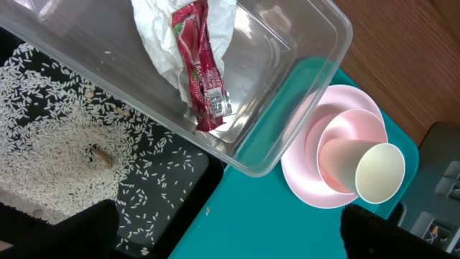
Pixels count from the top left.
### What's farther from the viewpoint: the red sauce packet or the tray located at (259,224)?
The tray

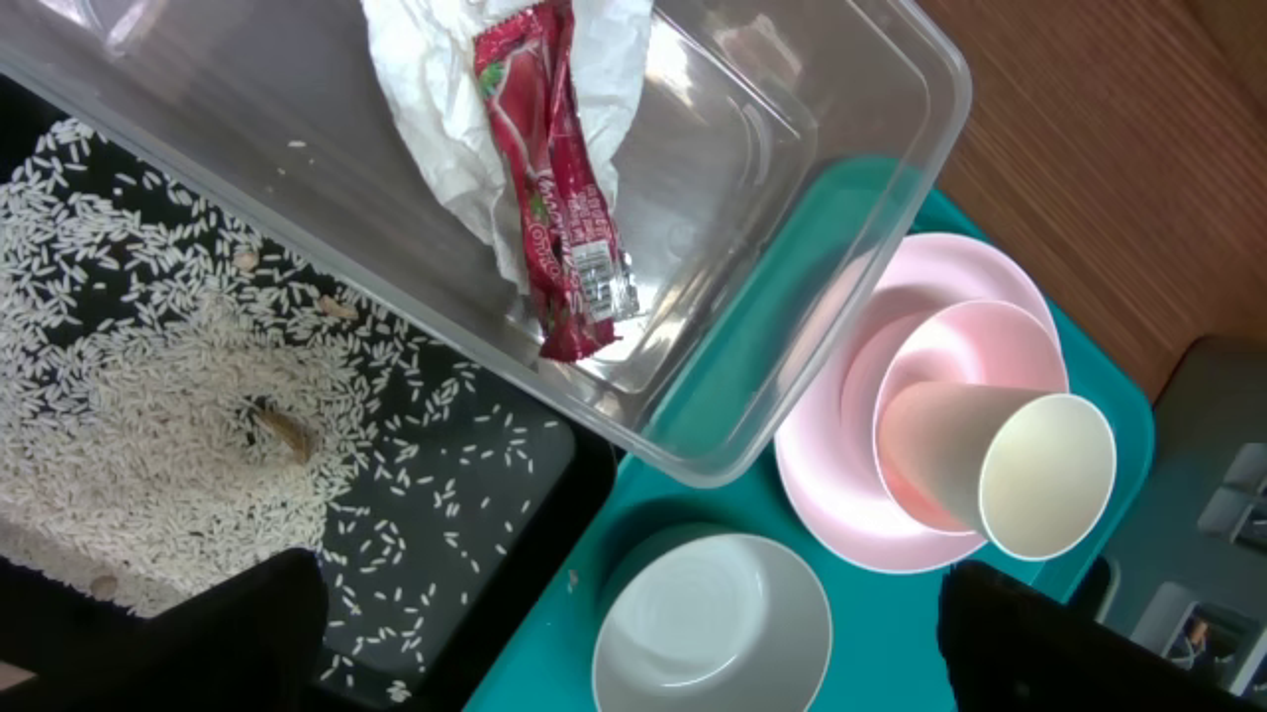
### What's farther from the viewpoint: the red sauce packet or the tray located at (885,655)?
The tray

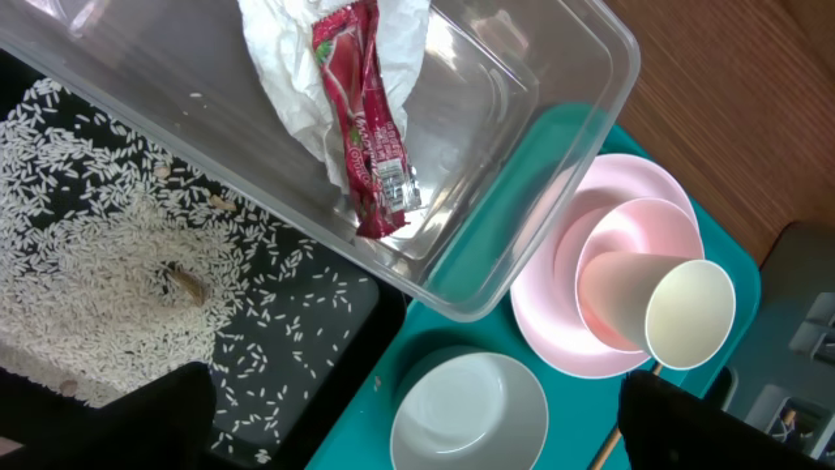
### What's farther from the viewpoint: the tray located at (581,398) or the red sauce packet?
The tray

